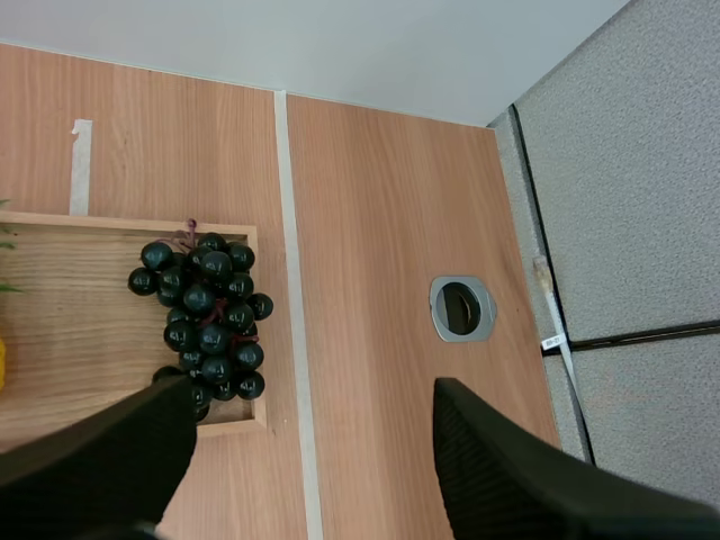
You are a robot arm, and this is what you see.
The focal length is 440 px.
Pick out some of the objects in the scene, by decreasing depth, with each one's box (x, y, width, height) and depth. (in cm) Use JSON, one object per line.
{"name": "wooden tray", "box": [0, 212, 266, 238], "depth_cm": 30.2}
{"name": "dark grape bunch", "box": [128, 219, 145, 203], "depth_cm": 30.0}

